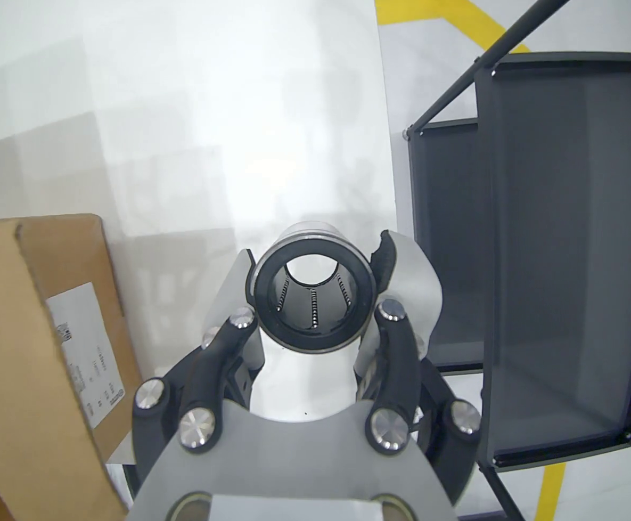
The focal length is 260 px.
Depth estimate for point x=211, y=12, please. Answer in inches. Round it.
8 inches, roughly.
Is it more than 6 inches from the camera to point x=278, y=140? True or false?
True
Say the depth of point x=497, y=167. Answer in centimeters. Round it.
It's about 44 centimeters away.
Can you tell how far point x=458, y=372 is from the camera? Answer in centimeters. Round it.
It's roughly 89 centimeters from the lens.
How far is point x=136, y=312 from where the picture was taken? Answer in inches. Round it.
Somewhere near 11 inches.
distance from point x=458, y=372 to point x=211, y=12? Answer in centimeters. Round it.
Estimated: 109 centimeters.
